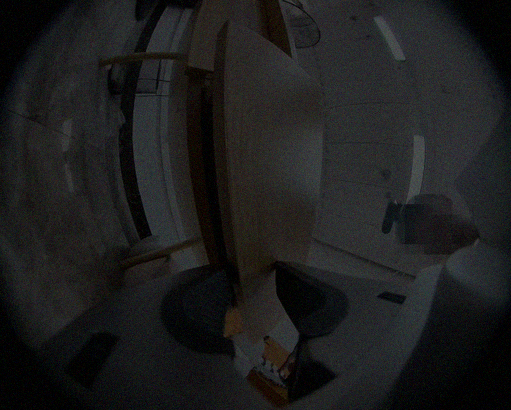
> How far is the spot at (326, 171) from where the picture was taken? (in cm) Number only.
222
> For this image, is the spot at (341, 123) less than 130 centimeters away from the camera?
No
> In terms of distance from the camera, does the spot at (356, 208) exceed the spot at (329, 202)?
No
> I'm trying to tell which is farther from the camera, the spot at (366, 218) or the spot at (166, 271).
spot at (366, 218)
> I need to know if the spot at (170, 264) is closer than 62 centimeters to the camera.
Yes
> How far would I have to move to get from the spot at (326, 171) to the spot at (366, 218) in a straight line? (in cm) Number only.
122
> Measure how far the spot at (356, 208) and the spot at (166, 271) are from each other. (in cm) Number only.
278
